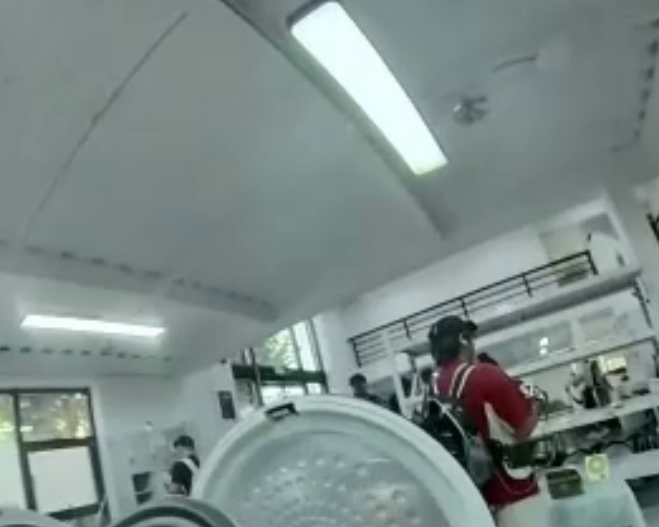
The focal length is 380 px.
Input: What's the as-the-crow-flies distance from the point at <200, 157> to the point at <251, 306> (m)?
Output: about 2.08 meters
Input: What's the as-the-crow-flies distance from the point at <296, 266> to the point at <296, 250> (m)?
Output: about 0.26 meters
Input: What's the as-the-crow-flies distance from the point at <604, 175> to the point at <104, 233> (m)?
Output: about 3.82 meters
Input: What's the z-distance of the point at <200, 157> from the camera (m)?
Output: about 2.15 meters
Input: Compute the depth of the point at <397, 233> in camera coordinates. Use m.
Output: about 3.47 meters
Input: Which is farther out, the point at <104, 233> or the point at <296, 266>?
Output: the point at <296, 266>
